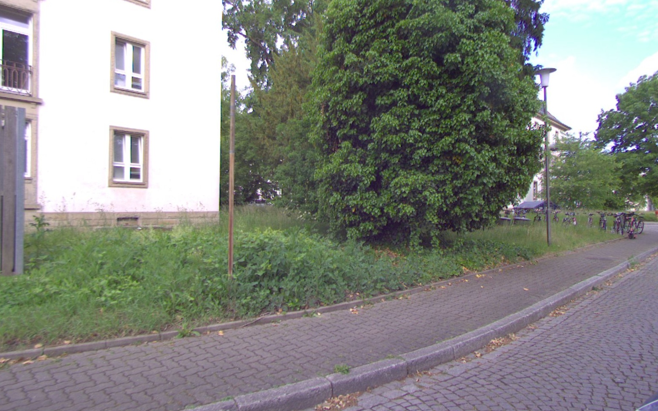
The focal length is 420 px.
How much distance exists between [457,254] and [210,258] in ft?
18.9

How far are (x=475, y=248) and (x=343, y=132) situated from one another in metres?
4.32

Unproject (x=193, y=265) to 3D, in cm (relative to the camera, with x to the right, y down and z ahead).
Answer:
(-198, 85, 614)

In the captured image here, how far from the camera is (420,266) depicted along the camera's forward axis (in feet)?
26.4

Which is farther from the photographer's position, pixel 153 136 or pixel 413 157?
pixel 153 136

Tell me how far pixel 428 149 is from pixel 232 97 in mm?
4698

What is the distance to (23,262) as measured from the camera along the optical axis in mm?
6074

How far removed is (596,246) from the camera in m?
15.5

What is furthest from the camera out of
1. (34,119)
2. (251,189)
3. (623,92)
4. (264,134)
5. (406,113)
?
(623,92)

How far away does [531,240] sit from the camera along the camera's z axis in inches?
529

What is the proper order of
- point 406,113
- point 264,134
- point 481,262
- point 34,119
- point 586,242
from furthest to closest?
point 264,134 > point 586,242 > point 34,119 > point 481,262 > point 406,113

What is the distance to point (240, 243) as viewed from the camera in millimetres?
6424

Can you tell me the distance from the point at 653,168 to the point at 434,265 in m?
58.3

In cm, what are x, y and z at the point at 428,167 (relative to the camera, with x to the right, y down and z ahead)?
(204, -75, 884)

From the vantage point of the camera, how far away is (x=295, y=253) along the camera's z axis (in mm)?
6543

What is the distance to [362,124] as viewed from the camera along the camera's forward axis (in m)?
9.07

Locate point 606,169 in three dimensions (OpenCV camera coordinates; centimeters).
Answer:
(2923, -362, 4623)

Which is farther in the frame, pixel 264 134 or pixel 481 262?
pixel 264 134

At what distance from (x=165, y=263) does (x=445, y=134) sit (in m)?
5.67

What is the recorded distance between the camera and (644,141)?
171 feet

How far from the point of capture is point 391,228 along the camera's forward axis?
9754mm

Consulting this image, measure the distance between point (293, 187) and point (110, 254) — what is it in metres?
7.16

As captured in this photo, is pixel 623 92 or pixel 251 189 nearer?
pixel 251 189
